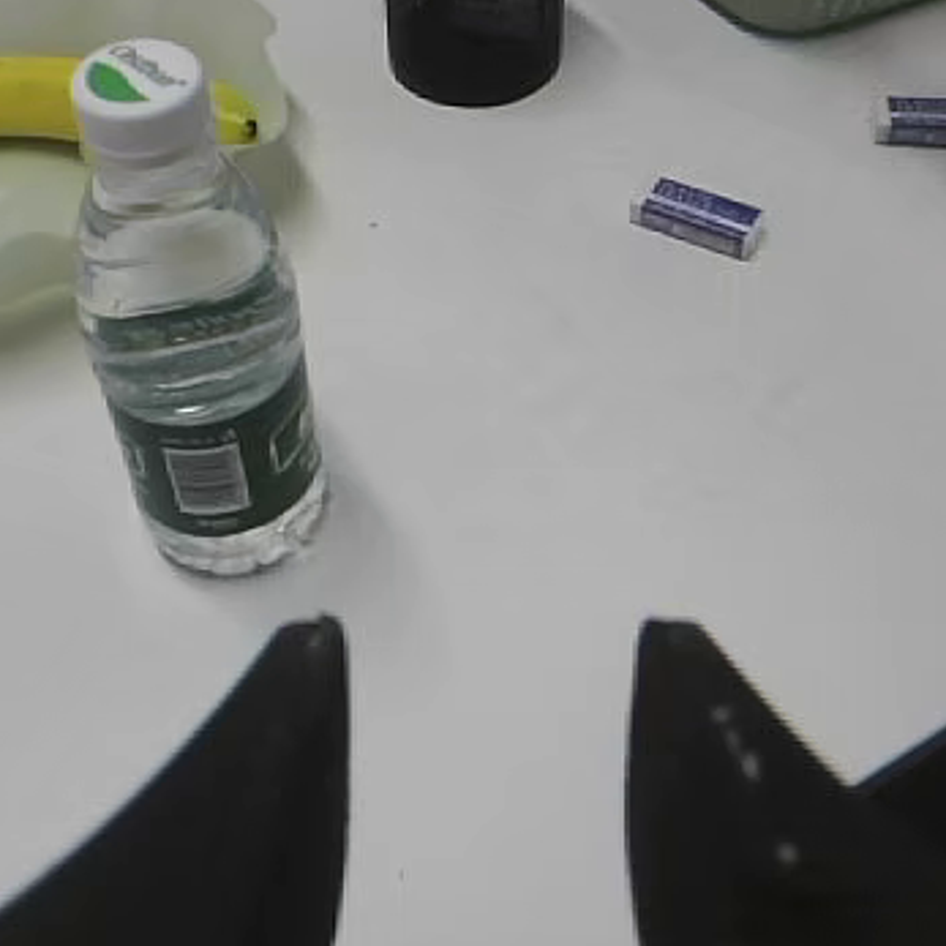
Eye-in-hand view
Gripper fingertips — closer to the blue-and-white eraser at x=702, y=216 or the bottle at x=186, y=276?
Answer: The bottle
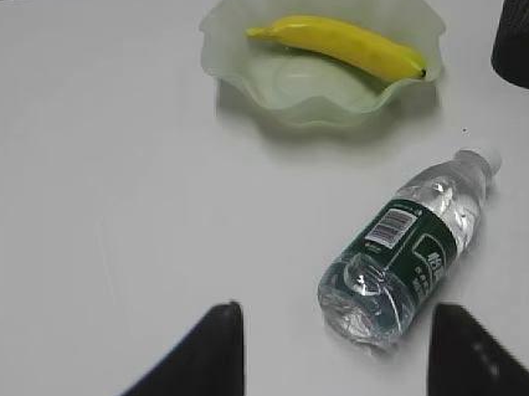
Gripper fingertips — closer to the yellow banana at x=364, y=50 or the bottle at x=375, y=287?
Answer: The bottle
